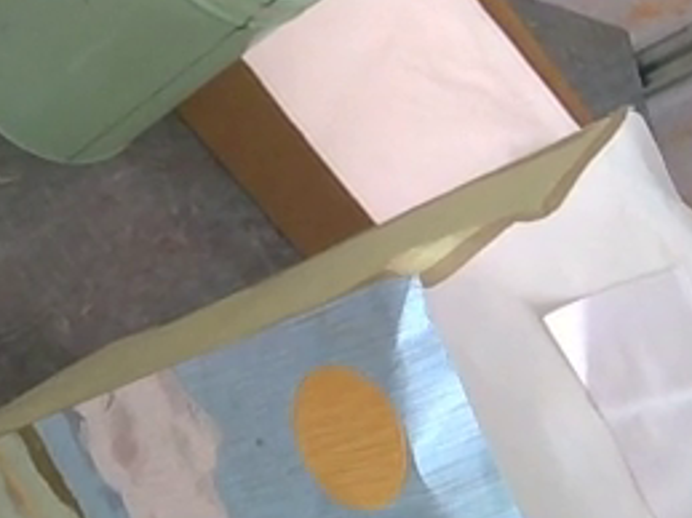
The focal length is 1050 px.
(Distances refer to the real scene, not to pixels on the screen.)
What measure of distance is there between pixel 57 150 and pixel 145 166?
56 millimetres

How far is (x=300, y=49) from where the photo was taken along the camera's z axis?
53.9 centimetres

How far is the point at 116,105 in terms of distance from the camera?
43.7 cm

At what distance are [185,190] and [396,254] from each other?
1.064ft

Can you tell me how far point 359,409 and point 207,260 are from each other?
320 millimetres

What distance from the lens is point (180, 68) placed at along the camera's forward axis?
414 mm

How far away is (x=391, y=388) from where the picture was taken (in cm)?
20.4

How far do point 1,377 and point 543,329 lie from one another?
0.228 meters

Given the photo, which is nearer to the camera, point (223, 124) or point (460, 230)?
point (460, 230)

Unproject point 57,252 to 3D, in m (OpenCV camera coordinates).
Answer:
(-0.130, -0.003, 0.462)

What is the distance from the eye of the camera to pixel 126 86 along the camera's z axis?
424 millimetres

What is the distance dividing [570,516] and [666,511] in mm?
30

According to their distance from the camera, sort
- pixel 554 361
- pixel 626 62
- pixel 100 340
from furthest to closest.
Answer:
pixel 626 62, pixel 100 340, pixel 554 361

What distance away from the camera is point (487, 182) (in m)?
0.287

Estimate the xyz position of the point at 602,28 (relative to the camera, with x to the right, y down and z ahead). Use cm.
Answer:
(19.1, -17.6, 86.4)

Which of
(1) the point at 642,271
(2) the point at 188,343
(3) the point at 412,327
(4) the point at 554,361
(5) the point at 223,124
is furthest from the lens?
(5) the point at 223,124

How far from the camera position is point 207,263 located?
20.46 inches

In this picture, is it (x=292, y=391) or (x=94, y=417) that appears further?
(x=94, y=417)

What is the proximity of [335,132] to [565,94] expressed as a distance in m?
0.211

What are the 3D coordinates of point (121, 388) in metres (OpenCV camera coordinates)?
(-0.057, 0.033, 0.262)

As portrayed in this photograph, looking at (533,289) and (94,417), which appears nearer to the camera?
(94,417)

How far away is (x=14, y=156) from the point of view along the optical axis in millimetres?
462

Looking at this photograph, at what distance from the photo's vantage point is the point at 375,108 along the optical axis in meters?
0.565
